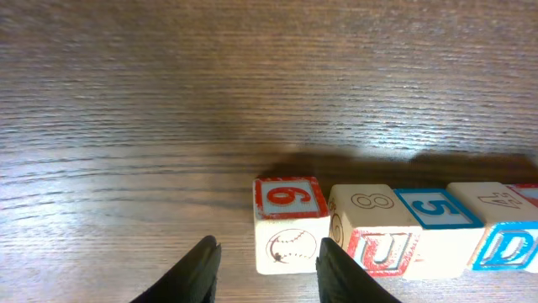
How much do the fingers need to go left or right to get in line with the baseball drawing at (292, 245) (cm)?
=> 1.0 centimetres right
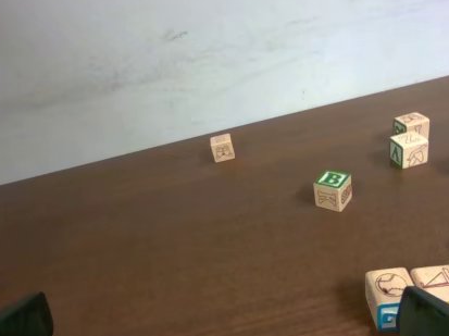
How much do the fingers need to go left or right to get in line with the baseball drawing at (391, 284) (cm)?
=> 11.8 centimetres right
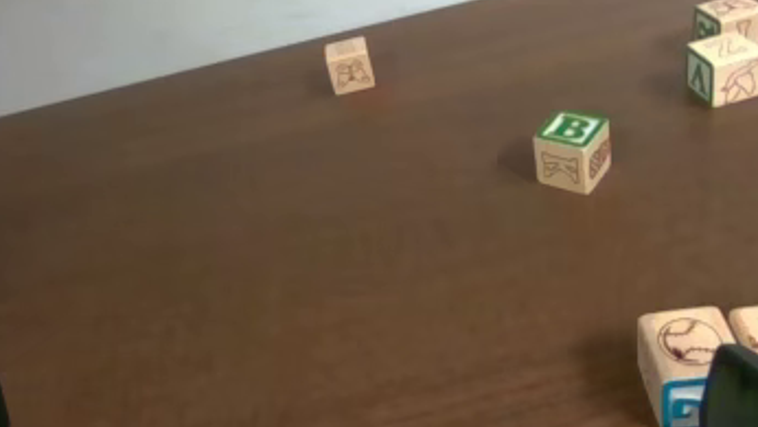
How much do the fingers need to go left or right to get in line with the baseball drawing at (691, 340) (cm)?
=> 11.8 centimetres right
